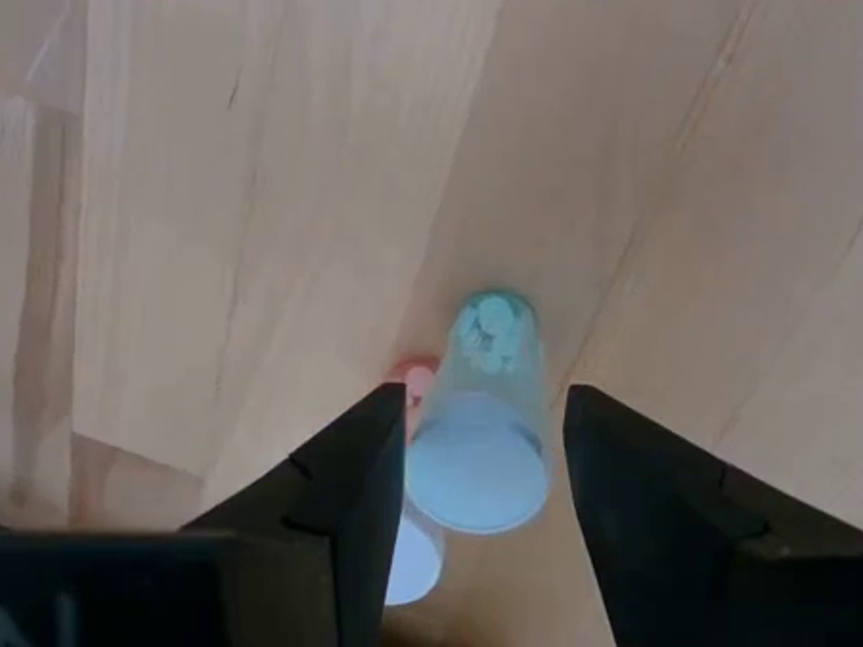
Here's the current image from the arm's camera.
### Please give the three-axis offset from the jaws to the pale greenish medicine bottle seen at (475, 456). Reply in plain English.
To get to the pale greenish medicine bottle seen at (475, 456): 0.3 cm left, 0.4 cm down and 0.6 cm back.

